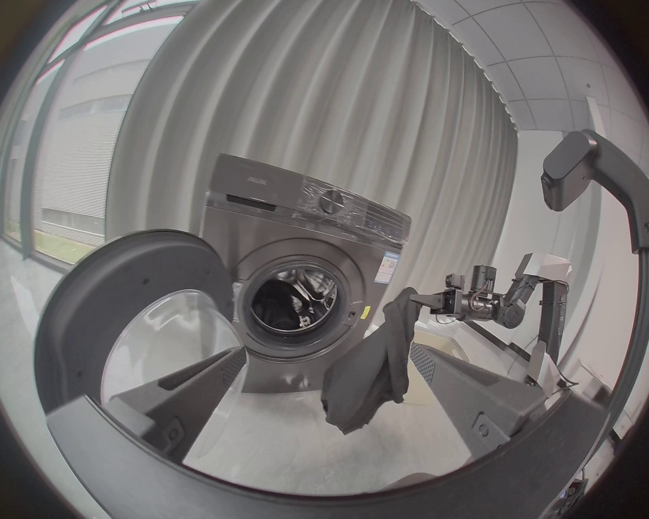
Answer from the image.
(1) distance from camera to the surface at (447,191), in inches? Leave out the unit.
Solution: 41.8
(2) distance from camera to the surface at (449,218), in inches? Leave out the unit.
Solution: 45.5
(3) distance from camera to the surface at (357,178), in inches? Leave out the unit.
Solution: 34.5
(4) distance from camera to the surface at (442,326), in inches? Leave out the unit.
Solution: 65.9
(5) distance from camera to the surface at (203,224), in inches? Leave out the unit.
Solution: 14.0
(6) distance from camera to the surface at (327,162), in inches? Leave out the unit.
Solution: 31.7
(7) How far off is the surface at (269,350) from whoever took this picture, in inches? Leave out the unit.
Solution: 21.4
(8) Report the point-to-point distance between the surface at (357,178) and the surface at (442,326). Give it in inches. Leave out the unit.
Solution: 72.7
